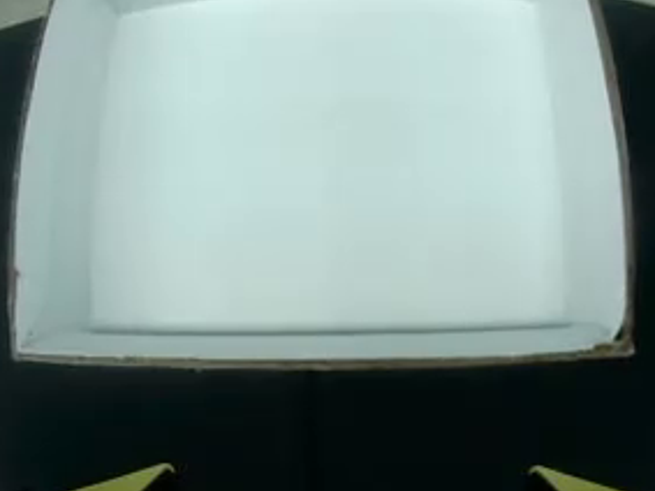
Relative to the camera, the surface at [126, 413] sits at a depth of 352mm.
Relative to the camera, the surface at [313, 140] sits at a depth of 361mm.
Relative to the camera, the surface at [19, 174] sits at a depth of 266mm.
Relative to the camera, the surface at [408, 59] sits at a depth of 362mm.
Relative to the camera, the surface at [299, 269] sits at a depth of 353mm.
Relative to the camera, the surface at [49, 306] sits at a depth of 299mm.
